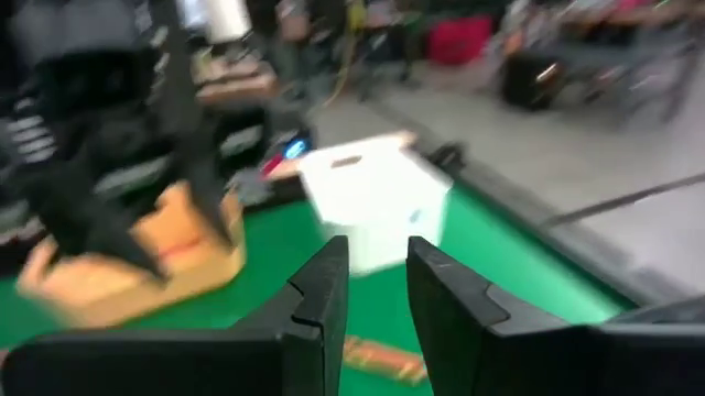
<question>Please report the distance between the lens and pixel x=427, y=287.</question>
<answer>The depth is 8.4 centimetres.</answer>
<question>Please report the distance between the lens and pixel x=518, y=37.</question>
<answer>The depth is 366.8 centimetres.</answer>
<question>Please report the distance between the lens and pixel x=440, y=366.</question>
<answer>The depth is 7.9 centimetres.</answer>
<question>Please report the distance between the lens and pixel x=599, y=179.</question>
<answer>The depth is 209.4 centimetres.</answer>
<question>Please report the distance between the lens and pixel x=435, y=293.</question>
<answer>The depth is 8.0 centimetres.</answer>
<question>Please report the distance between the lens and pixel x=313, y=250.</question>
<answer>The depth is 46.6 centimetres.</answer>
